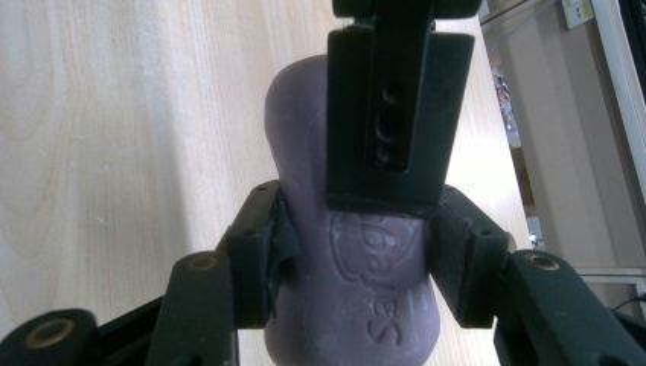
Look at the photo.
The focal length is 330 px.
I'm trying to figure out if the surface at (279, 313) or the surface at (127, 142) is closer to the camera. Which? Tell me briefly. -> The surface at (279, 313).
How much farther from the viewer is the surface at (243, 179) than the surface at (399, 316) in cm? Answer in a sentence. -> My estimate is 12.1 centimeters.
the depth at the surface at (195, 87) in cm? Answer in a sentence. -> That's 18.2 centimeters.
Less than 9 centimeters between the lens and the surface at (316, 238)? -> yes
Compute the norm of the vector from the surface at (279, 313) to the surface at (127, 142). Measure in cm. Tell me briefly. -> About 12.2 centimeters, straight-line.
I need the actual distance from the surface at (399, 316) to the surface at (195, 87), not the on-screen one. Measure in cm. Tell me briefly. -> Close to 16.1 centimeters.
